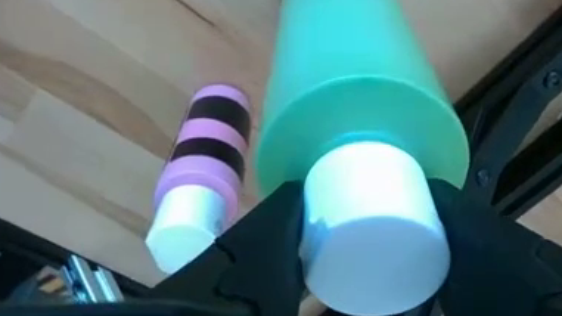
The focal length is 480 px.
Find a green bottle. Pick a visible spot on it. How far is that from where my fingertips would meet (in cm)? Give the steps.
Where the fingertips would meet: at (375, 203), depth: about 10.9 cm
Green bottle: at (363, 135), depth: about 10.0 cm
Ahead = object depth - fingertip depth = 10.0 - 10.9 = -0.9 cm
Right of the fingertips: about -0.3 cm
Down from the fingertips: about -1.6 cm
Distance = sqrt(ahead^2 + right^2 + down^2) = sqrt((-0.9)^2 + (-0.3)^2 + (-1.6)^2) = 1.9 cm
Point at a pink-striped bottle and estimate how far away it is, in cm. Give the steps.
Pixel: (199, 186)
Edges: (163, 172), (241, 187)
Size in pixels = sqrt((241 - 163)^2 + (187 - 172)^2) = 79 px
True size: about 3.1 cm
Distance = focal length * true size / size in pixels = 480 * 3.1 / 79 = 18.8 cm
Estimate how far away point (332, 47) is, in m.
0.111
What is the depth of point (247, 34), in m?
0.232
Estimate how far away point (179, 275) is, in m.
0.065
